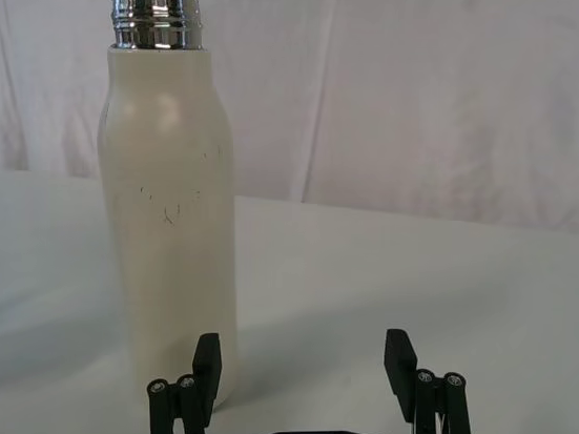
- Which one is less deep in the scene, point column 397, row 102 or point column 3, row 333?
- Point column 3, row 333
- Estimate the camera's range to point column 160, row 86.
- 17.7 cm
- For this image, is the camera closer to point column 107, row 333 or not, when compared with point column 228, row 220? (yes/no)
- No
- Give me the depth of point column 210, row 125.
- 19.3 cm
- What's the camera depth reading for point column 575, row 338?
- 32.0 cm
